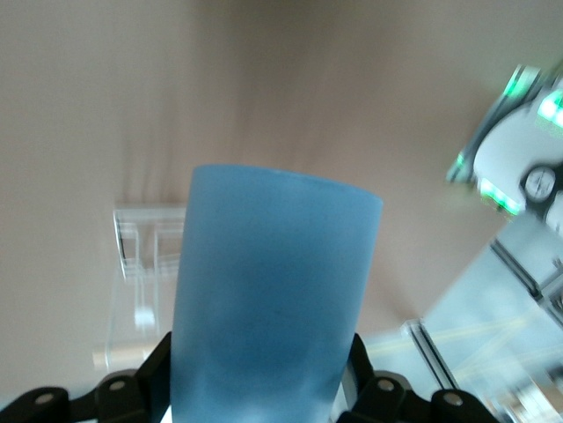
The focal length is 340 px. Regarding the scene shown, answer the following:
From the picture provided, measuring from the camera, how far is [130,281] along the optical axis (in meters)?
0.547

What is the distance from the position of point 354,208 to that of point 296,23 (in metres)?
0.312

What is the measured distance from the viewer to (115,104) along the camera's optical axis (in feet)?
1.170

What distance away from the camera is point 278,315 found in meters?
0.103

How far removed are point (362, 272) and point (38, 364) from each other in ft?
2.491

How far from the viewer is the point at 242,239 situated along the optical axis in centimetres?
10.1

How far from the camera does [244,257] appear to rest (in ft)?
0.332

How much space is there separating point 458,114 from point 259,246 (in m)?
0.495

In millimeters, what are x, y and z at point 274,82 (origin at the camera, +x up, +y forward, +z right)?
(151, 387, -12)

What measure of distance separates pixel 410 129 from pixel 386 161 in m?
0.058

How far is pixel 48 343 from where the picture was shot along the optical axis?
603 mm

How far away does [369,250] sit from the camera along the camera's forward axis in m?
0.120

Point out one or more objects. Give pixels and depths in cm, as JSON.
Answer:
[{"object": "cup", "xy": [274, 291], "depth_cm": 10.2}, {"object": "rack", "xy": [142, 274], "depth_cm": 54.3}]

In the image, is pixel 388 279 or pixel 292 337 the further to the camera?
pixel 388 279

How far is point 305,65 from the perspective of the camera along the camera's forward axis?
38.3cm

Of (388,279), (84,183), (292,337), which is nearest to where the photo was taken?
(292,337)

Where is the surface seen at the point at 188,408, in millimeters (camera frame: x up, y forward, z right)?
(-65, 114, -32)

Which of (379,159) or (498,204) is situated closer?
(379,159)
